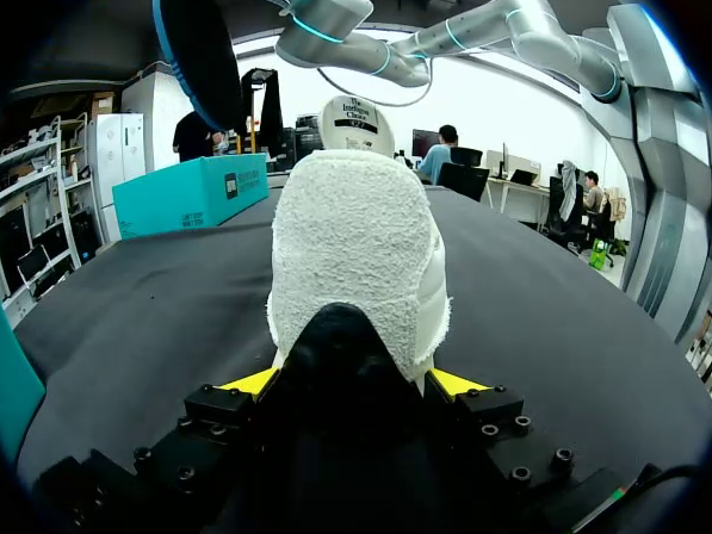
### Find the distance between the surface at (352, 312) and the camera. [inches] Round it. Format: JSON
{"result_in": 3}

### Which is further off, the surface at (260, 171) or the surface at (546, 299)? Format: JSON
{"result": "surface at (260, 171)"}

### How far do you reckon the surface at (303, 488) is from the surface at (478, 128) in inches? Round it. Format: JSON
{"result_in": 147}

### From where this photo was taken, how far away is the surface at (280, 161) in inches? Round it. Format: JSON
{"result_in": 101}

### Distance from camera: which is greater, the surface at (347, 334) or the surface at (478, 128)? Format: JSON
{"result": "surface at (478, 128)"}

### Can you tell how far the surface at (303, 488) is from the camera in inches? Round it. Format: JSON
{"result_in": 3}

